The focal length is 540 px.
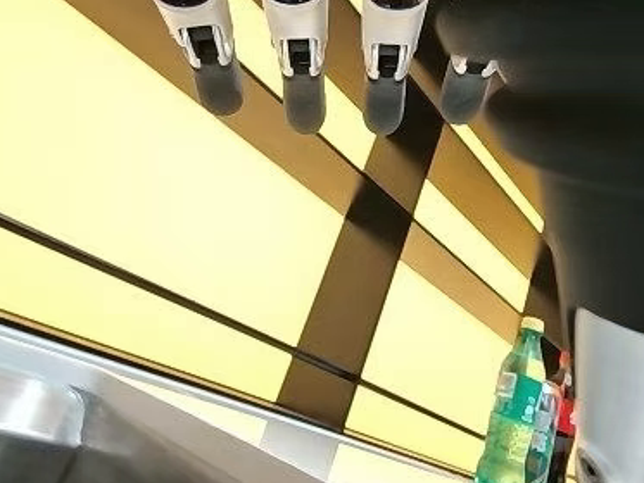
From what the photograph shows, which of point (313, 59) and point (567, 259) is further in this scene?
point (313, 59)

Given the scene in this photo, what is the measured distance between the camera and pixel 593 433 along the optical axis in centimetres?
9.8

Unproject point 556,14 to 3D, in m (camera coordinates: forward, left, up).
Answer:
(0.059, -0.026, 0.025)

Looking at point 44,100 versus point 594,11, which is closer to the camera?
point 594,11

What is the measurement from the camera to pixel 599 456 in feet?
0.329

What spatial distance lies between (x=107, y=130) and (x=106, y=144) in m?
0.016

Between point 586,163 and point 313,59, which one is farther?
point 313,59

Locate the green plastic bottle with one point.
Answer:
(518, 414)

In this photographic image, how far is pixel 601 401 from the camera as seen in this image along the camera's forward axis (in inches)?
3.63

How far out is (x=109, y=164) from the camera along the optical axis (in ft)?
2.131

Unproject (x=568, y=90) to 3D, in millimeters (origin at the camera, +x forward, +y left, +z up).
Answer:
(64, -30, 18)

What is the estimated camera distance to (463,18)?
69 millimetres

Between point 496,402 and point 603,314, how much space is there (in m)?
0.845

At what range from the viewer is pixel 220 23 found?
0.145 m

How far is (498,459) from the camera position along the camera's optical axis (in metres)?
0.822

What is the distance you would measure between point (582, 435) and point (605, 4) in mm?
80

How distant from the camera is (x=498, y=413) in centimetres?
84.2
